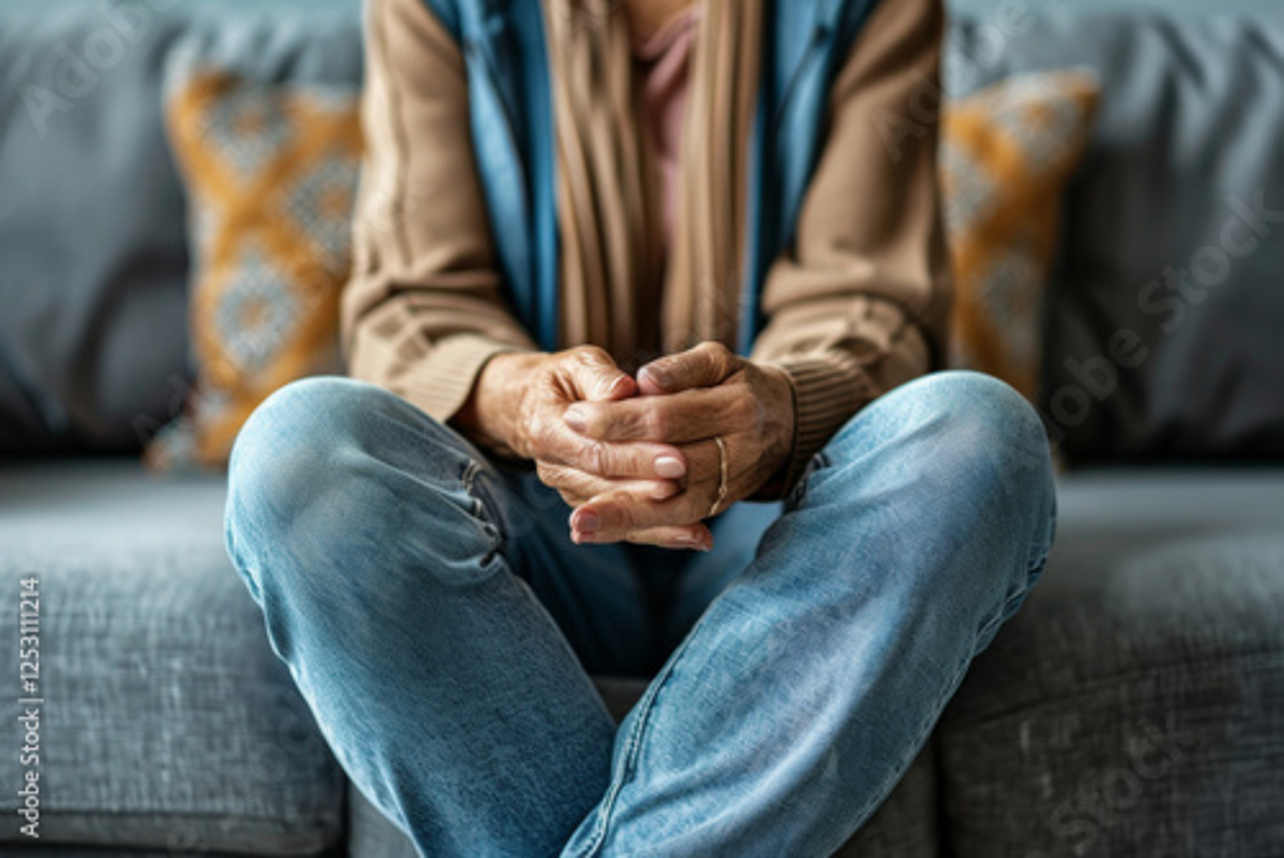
Input: Let me know the depth of the point at column 550, row 217. [meters] Just the number.
Output: 1.76
Input: What depth does the camera see the point at column 1128, row 263 at? [meters] Just the number.
Output: 2.13
Input: Tell me the distance from the camera to the orange embroidered pillow at column 260, row 245. [meters] Just the number.
Output: 2.05
Input: From the camera, how far is the point at column 119, row 558? [meters] Just the number.
Output: 1.64
Input: What distance is the point at column 37, row 109 from the camera at? [meters] Just the number.
Output: 2.17
